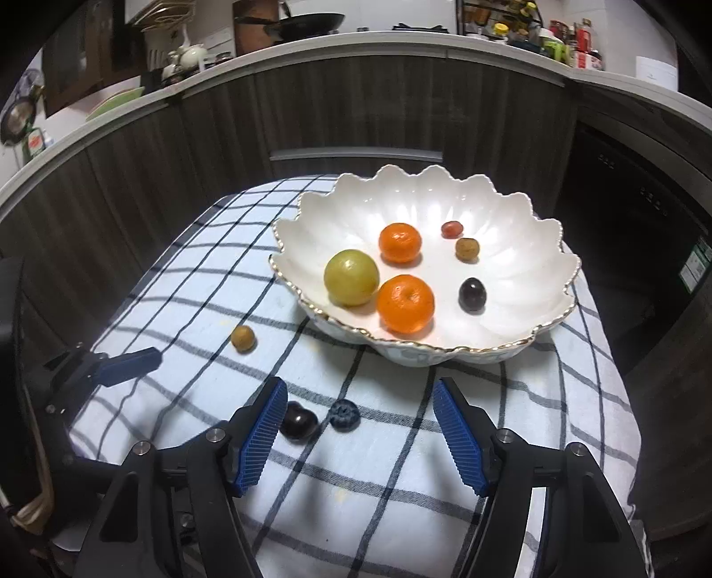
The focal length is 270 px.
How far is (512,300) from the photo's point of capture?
22.9 cm

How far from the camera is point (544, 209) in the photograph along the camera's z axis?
0.737 metres

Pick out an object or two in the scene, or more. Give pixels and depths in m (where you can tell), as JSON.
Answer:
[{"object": "green fruit", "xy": [351, 277], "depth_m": 0.218}, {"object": "dark cherry", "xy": [297, 420], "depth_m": 0.165}, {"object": "tan longan", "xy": [244, 339], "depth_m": 0.221}, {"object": "blueberry", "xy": [345, 415], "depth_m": 0.174}, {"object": "pan", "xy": [307, 19]}, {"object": "white scalloped bowl", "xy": [511, 213], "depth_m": 0.272}]

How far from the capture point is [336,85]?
2.019 feet

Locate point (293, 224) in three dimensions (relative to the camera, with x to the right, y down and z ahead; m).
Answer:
(-0.066, -0.083, 0.263)

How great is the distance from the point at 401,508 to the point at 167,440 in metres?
0.188

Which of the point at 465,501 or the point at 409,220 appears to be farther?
the point at 409,220

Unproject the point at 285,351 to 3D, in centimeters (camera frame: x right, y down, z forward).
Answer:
(-6.3, 3.8, 22.8)

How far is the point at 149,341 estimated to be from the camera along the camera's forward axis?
0.773 feet

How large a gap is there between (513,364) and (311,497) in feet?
0.601

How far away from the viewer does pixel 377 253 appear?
29.8cm

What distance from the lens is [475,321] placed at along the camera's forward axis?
0.738 feet

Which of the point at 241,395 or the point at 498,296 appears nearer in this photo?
the point at 241,395

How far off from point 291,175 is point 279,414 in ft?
3.158

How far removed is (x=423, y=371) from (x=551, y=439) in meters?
0.118

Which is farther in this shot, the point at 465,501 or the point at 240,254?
the point at 240,254

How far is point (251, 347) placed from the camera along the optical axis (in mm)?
228

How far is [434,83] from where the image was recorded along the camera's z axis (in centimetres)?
55.8
